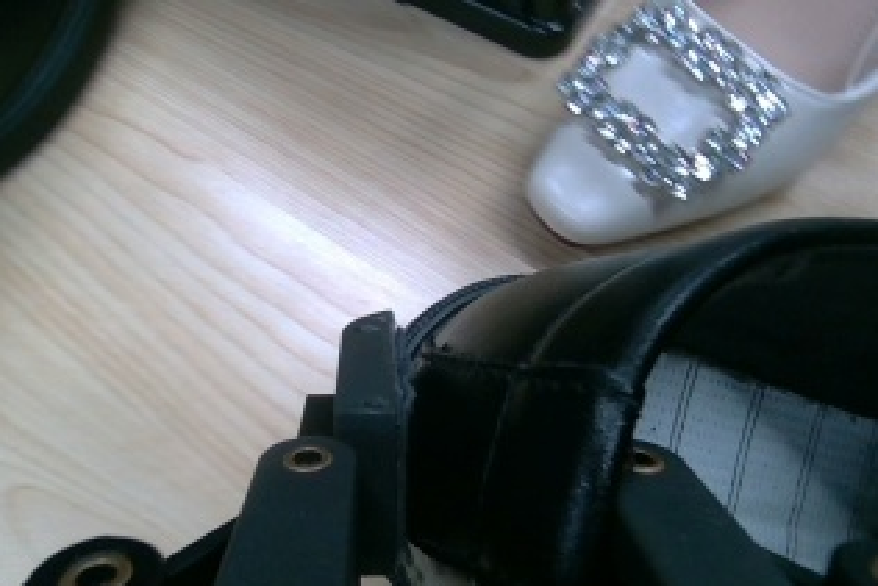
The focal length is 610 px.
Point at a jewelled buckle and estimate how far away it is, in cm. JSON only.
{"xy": [676, 170], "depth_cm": 17.2}
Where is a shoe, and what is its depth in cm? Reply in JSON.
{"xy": [715, 93], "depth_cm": 16.9}
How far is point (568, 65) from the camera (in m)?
0.225
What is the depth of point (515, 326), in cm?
8.7
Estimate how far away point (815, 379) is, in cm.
16.6
